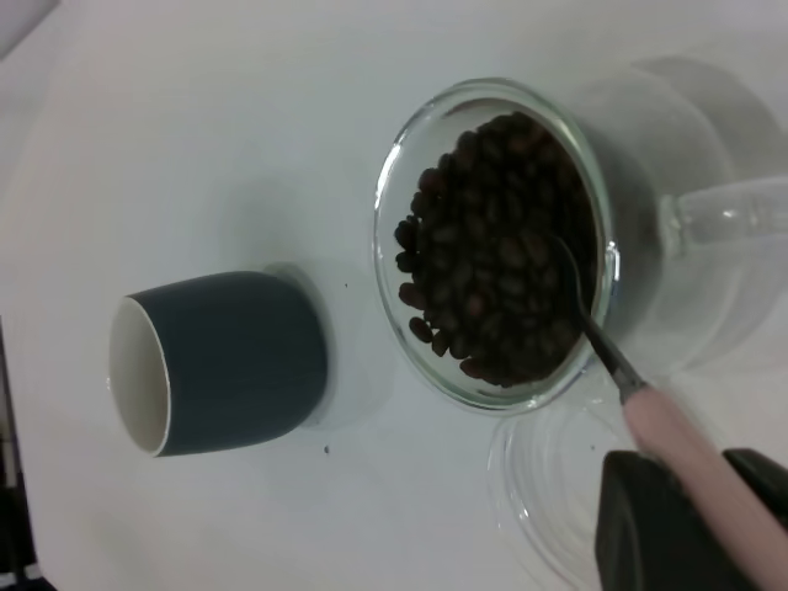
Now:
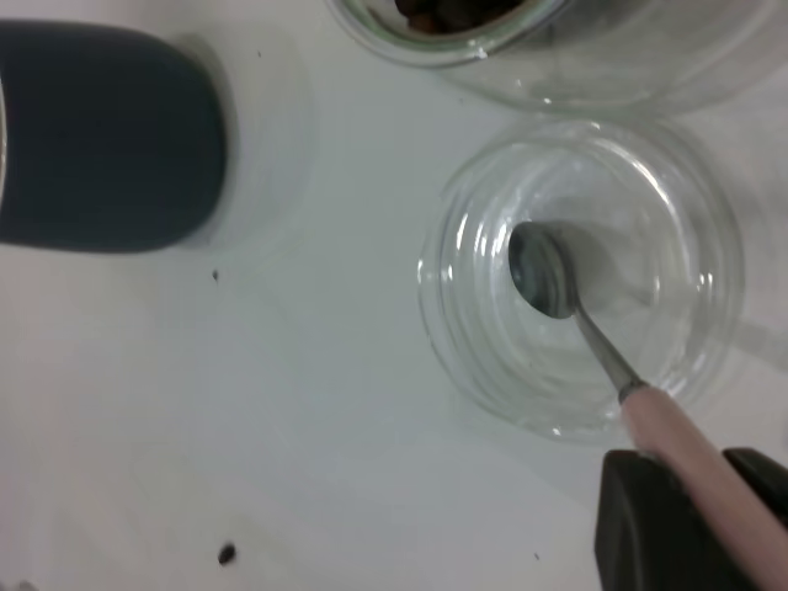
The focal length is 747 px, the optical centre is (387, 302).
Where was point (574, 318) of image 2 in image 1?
hidden
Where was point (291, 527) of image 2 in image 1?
out of view
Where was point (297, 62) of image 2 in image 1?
[376, 294]
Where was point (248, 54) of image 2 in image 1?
[337, 284]
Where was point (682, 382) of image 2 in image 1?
hidden
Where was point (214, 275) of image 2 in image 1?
[326, 450]
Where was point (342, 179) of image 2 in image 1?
[421, 386]
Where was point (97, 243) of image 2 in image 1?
[237, 443]
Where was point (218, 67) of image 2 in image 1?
[315, 290]
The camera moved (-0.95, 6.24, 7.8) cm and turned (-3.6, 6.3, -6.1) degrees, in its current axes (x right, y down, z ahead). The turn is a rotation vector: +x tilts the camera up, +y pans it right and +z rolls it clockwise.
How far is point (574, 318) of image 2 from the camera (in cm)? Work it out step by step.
In image 1: hidden, so can't triangulate
Depth ~ 21.2 cm
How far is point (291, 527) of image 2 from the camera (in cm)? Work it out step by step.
In image 1: out of view, so can't triangulate
Depth ~ 31.3 cm
